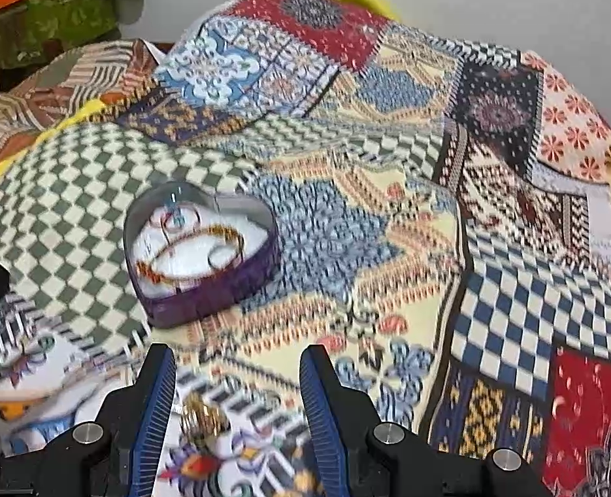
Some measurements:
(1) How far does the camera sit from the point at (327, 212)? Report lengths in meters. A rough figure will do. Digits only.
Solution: 0.30
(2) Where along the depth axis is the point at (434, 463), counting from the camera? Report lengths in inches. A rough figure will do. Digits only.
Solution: 3
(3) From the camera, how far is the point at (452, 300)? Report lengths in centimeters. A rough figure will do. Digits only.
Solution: 24
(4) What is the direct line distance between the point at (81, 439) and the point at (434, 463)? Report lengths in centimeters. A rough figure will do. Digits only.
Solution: 7
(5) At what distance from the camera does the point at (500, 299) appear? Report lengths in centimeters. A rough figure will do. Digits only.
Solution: 25
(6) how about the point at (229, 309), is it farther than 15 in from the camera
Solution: no
